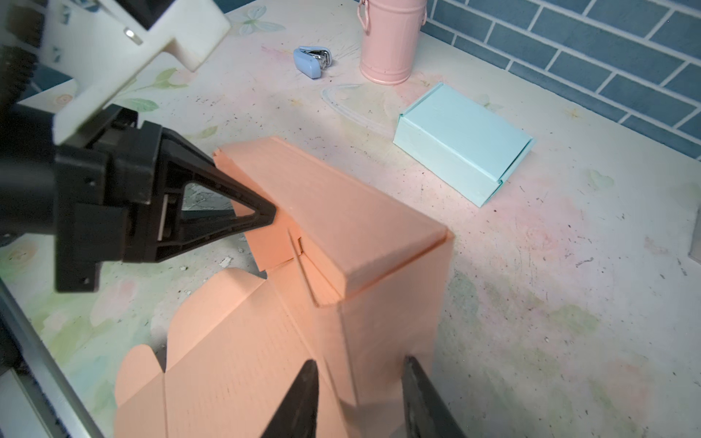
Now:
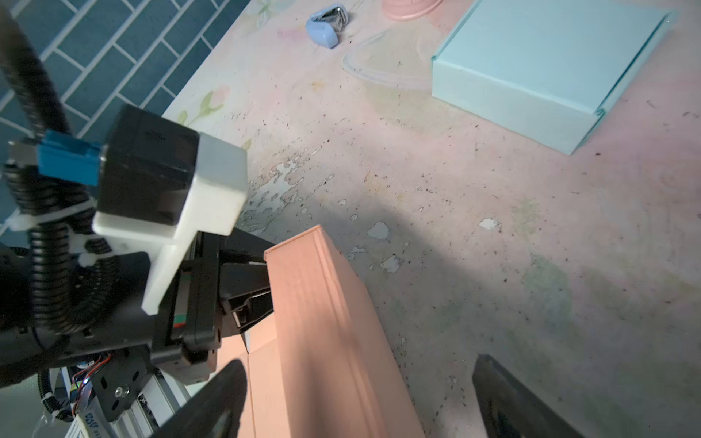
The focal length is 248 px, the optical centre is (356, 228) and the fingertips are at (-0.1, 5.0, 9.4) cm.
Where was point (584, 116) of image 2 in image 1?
[491, 182]
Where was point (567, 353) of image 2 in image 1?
[475, 341]
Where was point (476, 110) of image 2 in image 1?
[424, 161]
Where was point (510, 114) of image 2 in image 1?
[446, 170]
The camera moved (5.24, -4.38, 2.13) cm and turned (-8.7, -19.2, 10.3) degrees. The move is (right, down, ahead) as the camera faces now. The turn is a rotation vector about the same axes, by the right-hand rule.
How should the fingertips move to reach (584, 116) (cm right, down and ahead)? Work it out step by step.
In image 1: (491, 182)
Lens distortion: small
With the camera's turn undone = (491, 182) rotated by (8.7, 19.2, -10.3) degrees = (622, 78)
Disparity in x = 622 - 584 = 38 px
Pixels from centre = 622 - 356 = 266 px
Depth = (focal length × move right - pixels from centre × move ahead) / disparity = (248 × 5.24 - 266 × 2.13) / 38 = (1299.52 - 566.58) / 38 = 732.94 / 38 = 19.3 cm
Right of the camera ≈ 17.8 cm
Down from the camera ≈ -8.3 cm
Offset = (right, down, depth) - fingertips = (17.8, -8.3, 19.3) - (-0.1, 5.0, 9.4) = (17.9, -13.3, 9.9) cm
Between the fingers? no
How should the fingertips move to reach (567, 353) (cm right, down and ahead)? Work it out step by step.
In image 1: (475, 341)
Lens distortion: small
With the camera's turn undone = (475, 341) rotated by (8.7, 19.2, -10.3) degrees = (611, 286)
Disparity in y = 286 - 353 = -67 px
Pixels from centre = 286 - 228 = 58 px
Depth = (focal length × move down - pixels from centre × move ahead) / disparity = (248 × (-4.38) - 58 × 2.13) / (-67) = (-1086.24 - 123.54) / (-67) = -1209.78 / (-67) = 18.1 cm
Right of the camera ≈ 15.5 cm
Down from the camera ≈ 8.5 cm
Offset = (right, down, depth) - fingertips = (15.5, 8.5, 18.1) - (-0.1, 5.0, 9.4) = (15.6, 3.5, 8.7) cm
Between the fingers? no
